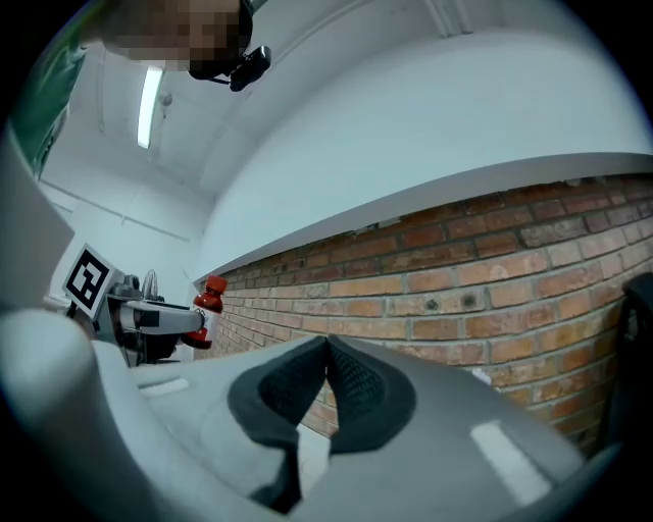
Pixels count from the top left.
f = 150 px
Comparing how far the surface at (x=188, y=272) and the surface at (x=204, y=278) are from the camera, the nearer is the surface at (x=204, y=278).
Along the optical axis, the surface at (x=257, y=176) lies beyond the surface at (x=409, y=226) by 0.567 meters.
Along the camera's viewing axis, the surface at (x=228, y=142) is 1.593 meters out.
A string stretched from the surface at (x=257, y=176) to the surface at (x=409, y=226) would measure 1.048 meters.
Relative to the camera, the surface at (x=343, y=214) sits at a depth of 0.385 meters.
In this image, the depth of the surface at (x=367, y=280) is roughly 0.435 meters.
